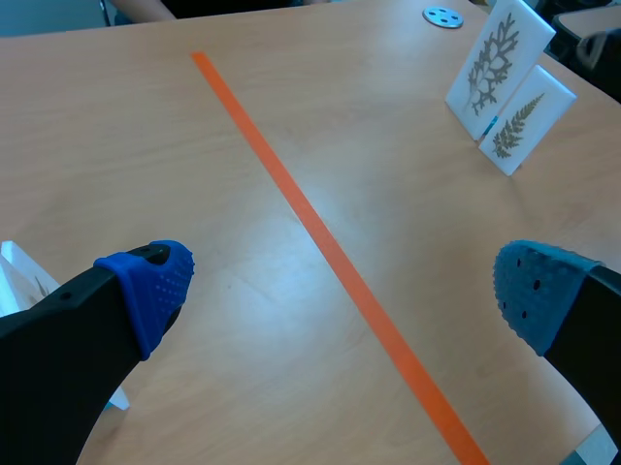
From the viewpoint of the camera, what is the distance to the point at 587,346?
0.082 metres

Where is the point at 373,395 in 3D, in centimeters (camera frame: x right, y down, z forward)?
(4.5, 12.0, 29.1)

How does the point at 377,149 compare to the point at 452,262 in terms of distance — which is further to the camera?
the point at 377,149

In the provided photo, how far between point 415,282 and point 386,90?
28.9 cm

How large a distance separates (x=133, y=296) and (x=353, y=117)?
0.427m

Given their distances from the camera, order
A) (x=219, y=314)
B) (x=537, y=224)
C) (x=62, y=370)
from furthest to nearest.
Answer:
(x=537, y=224) > (x=219, y=314) > (x=62, y=370)

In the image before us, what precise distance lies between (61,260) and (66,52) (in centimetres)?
30.3

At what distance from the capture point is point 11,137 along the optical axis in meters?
0.381

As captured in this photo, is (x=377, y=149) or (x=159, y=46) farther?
(x=159, y=46)

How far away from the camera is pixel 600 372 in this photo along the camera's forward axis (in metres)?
0.081

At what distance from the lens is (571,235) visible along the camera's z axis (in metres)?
0.412

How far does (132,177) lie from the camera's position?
0.373m

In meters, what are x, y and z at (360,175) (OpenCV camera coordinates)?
(0.051, -0.070, 0.417)

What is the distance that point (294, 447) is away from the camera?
264 millimetres

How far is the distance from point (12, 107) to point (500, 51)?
0.542 m

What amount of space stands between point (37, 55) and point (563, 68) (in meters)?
0.766

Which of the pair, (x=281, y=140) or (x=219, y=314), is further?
(x=281, y=140)

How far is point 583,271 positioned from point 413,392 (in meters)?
0.244

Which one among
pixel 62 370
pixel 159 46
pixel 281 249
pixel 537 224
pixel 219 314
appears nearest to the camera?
pixel 62 370

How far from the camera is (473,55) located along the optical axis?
1.542 ft

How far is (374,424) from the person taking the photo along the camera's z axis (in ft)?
0.917

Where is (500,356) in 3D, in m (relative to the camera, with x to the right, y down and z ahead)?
(0.159, 0.099, 0.323)

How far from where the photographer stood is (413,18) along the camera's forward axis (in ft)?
2.085
